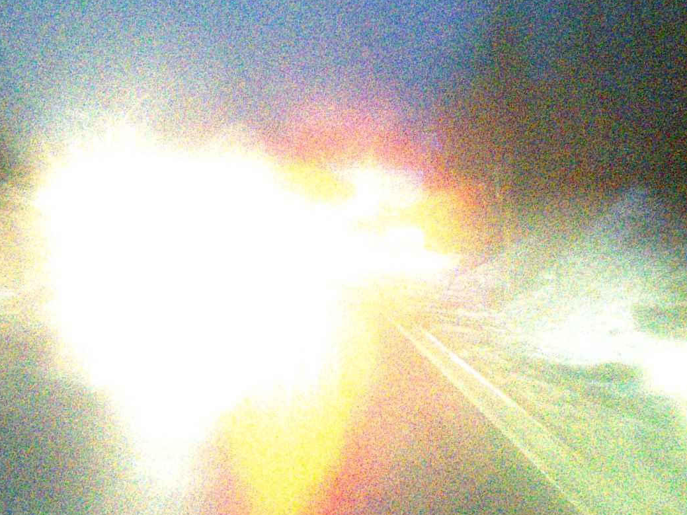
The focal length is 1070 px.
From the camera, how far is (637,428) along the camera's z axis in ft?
27.0

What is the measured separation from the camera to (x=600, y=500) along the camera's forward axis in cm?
628

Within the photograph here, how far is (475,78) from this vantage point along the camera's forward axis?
5797 centimetres

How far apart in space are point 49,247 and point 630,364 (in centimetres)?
1953

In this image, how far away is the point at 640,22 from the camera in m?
21.4

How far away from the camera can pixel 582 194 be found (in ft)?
80.7

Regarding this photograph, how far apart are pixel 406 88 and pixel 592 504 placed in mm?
26300

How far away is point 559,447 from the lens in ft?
24.7

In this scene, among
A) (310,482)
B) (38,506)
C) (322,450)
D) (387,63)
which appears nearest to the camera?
(38,506)

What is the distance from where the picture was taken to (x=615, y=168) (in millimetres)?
24388

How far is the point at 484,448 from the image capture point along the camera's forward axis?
25.5 ft

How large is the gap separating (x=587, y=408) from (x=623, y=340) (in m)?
6.91

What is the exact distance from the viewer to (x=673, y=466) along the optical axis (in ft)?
22.1

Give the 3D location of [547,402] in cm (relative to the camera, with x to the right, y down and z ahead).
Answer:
(176, 119, 922)

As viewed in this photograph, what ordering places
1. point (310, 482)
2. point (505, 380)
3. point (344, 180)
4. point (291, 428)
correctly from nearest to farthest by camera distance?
point (310, 482) → point (291, 428) → point (505, 380) → point (344, 180)

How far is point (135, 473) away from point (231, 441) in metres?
1.23

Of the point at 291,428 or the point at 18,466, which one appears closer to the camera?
the point at 18,466

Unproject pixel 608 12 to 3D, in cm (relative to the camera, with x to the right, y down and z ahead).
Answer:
(560, -492, 2251)

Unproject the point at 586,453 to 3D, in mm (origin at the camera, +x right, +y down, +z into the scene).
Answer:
(1647, 1261, 7262)

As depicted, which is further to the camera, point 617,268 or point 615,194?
point 615,194

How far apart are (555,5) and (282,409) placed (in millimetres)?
17097

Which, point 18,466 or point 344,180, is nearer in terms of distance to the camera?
point 18,466

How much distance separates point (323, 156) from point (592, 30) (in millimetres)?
17089
